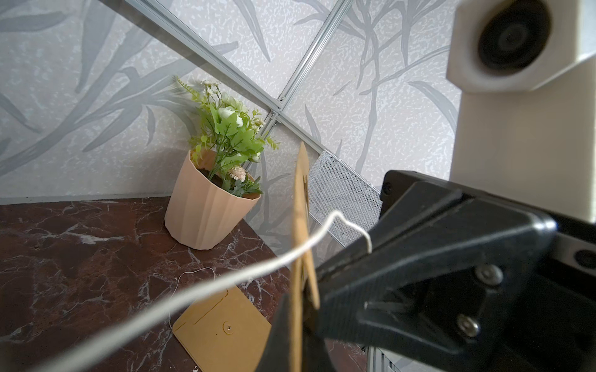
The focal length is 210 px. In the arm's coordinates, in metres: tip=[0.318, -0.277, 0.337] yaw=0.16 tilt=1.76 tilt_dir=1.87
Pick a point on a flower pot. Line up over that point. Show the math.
Flower pot: pixel (203, 213)
Where the gripper would land: (297, 303)
Gap right in the picture ≈ -0.115 m
Gap up in the picture ≈ 0.359 m
Picture right, in the arm's axes = (cos(yaw), sin(yaw)) = (cos(0.16), sin(0.16)) = (0.987, 0.159)
Picture up, in the arm's axes = (-sin(yaw), cos(yaw)) = (-0.159, 0.987)
Move = gap right * picture right + gap up * picture up = -0.115 * (0.987, 0.159) + 0.359 * (-0.159, 0.987) = (-0.171, 0.336) m
New position = tip + move = (0.318, -0.277) + (-0.171, 0.336) = (0.147, 0.059) m
Distance to move = sqrt((-0.171)^2 + 0.336^2) = 0.377 m
Lined up to begin with (within 0.02 m)? 0.377 >= 0.02, so no
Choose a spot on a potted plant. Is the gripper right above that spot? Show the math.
Potted plant: pixel (216, 192)
Where the gripper would land: (297, 303)
Gap right in the picture ≈ -0.114 m
Gap up in the picture ≈ 0.350 m
Picture right, in the arm's axes = (cos(yaw), sin(yaw)) = (cos(0.16), sin(0.16)) = (0.987, 0.159)
Picture up, in the arm's axes = (-sin(yaw), cos(yaw)) = (-0.159, 0.987)
Move = gap right * picture right + gap up * picture up = -0.114 * (0.987, 0.159) + 0.350 * (-0.159, 0.987) = (-0.168, 0.327) m
New position = tip + move = (0.318, -0.277) + (-0.168, 0.327) = (0.150, 0.050) m
Distance to move = sqrt((-0.168)^2 + 0.327^2) = 0.368 m
Lined up (within 0.02 m)? 0.368 >= 0.02, so no
